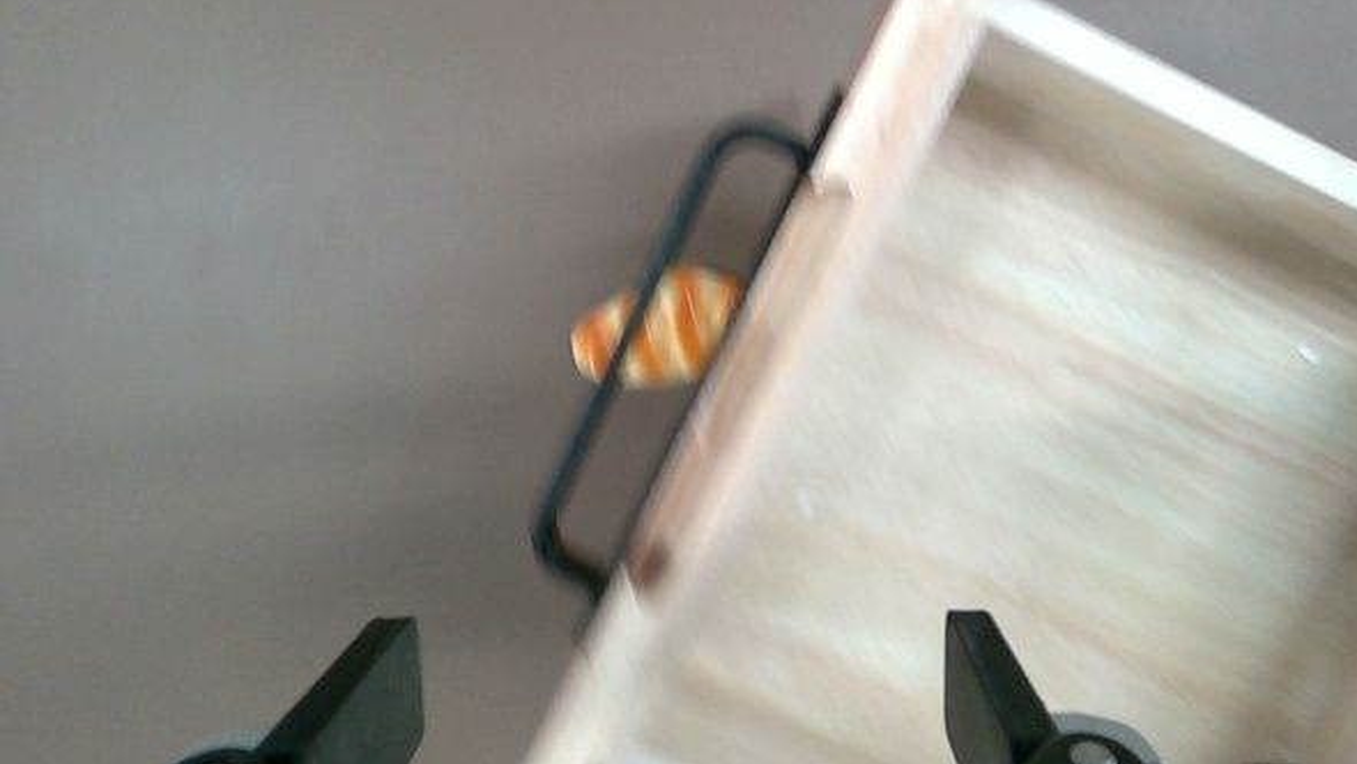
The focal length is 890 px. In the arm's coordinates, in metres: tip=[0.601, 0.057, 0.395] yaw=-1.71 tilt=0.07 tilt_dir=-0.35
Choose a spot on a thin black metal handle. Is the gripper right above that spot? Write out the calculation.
Thin black metal handle: pixel (576, 564)
Going straight down, the gripper lands at: (695, 437)
Offset right in the image: about -0.047 m
Offset up in the image: about -0.061 m
Image right, in the arm's axes = (cos(yaw), sin(yaw)) = (cos(-1.71), sin(-1.71)) = (-0.139, -0.990)
Image up, in the arm's axes = (-sin(yaw), cos(yaw)) = (0.990, -0.139)
Move = offset right * image right + offset up * image up = -0.047 * (-0.139, -0.990) + (-0.061) * (0.990, -0.139) = (-0.054, 0.055) m
New position = tip + move = (0.601, 0.057) + (-0.054, 0.055) = (0.547, 0.112) m
Length of the move = sqrt((-0.054)^2 + 0.055^2) = 0.077 m
Lined up (within 0.02 m)? 0.077 >= 0.02, so no
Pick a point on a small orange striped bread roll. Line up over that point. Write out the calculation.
Small orange striped bread roll: pixel (693, 304)
Going straight down, the gripper lands at: (695, 437)
Offset right in the image: about -0.009 m
Offset up in the image: about 0.014 m
Image right, in the arm's axes = (cos(yaw), sin(yaw)) = (cos(-1.71), sin(-1.71)) = (-0.139, -0.990)
Image up, in the arm's axes = (-sin(yaw), cos(yaw)) = (0.990, -0.139)
Move = offset right * image right + offset up * image up = -0.009 * (-0.139, -0.990) + 0.014 * (0.990, -0.139) = (0.015, 0.007) m
New position = tip + move = (0.601, 0.057) + (0.015, 0.007) = (0.616, 0.064) m
Length of the move = sqrt(0.015^2 + 0.007^2) = 0.017 m
Lined up before the move (within 0.02 m)? 0.017 < 0.02, so yes
